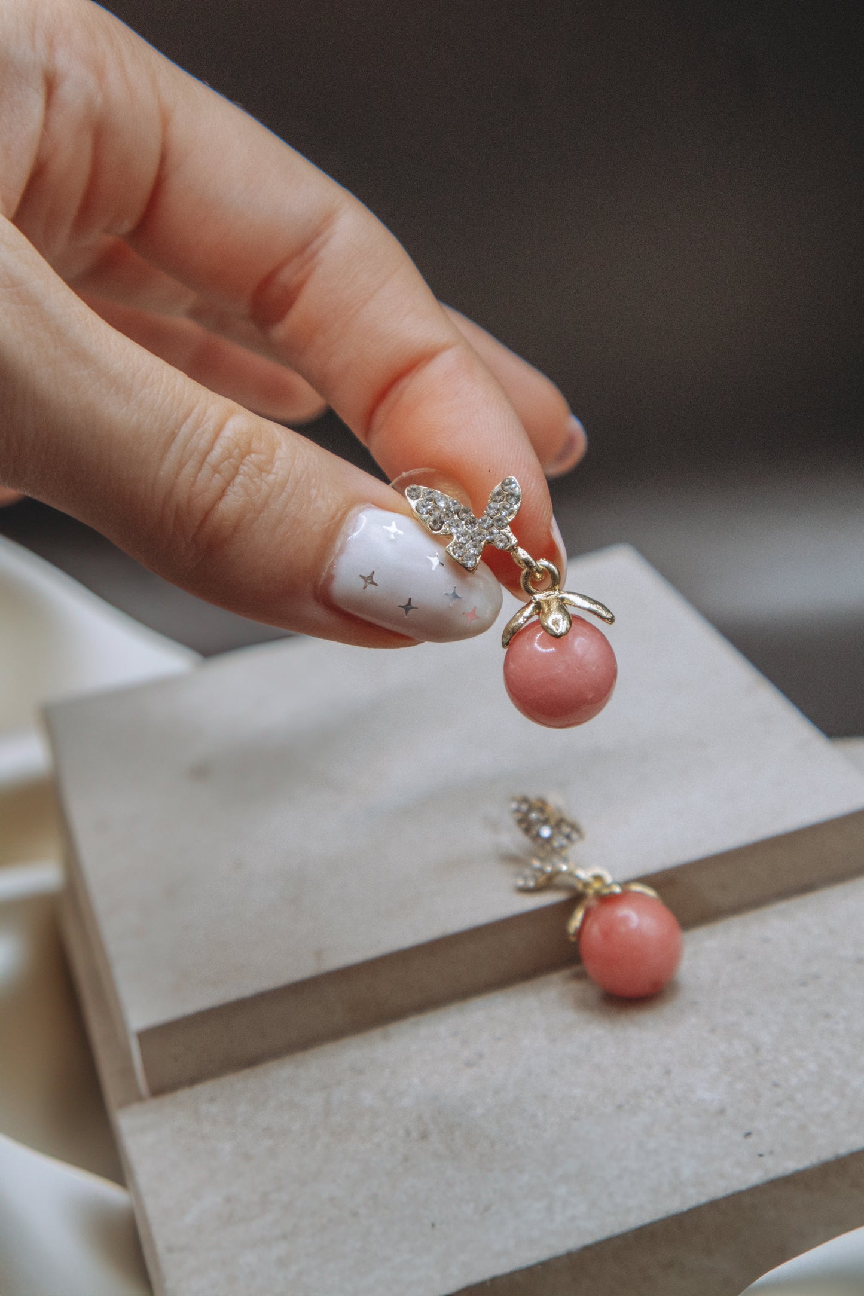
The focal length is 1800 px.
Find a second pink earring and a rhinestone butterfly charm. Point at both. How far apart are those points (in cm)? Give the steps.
Second pink earring: pixel (548, 645), depth: about 18.6 cm
Rhinestone butterfly charm: pixel (466, 522), depth: about 18.6 cm
Difference across the image: about 1.5 cm
Depth difference = 18.6 - 18.6 = 0.0 cm
Straight-line distance = sqrt(difference across the image^2 + depth difference^2) = sqrt(1.5^2 + 0.0^2) = 1.5 cm
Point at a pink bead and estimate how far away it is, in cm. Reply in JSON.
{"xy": [559, 674], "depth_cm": 18.4}
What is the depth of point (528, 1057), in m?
0.22
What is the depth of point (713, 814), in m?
0.24
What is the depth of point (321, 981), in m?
0.22
